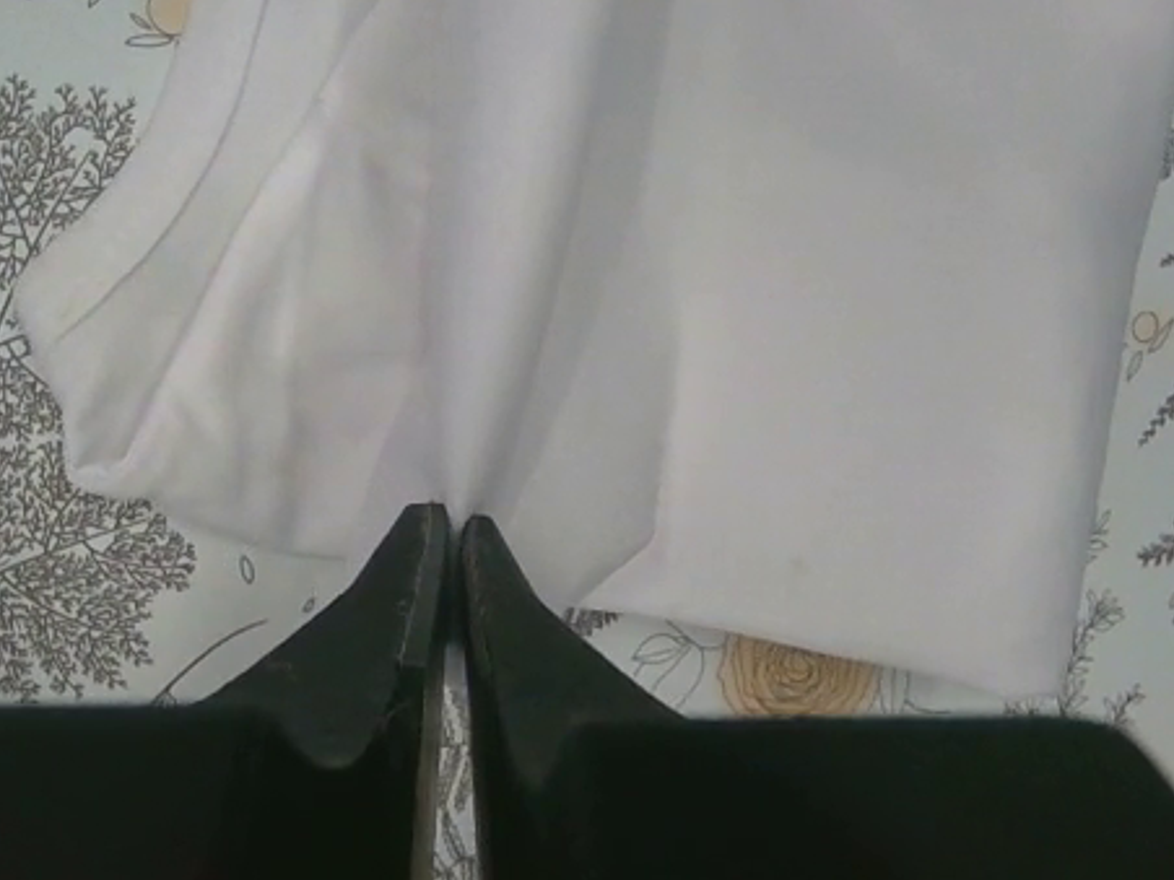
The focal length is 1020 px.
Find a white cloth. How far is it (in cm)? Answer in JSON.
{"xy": [642, 170], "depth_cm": 19.8}
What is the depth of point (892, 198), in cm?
20.1
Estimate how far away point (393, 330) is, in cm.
19.8
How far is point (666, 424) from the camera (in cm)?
20.1
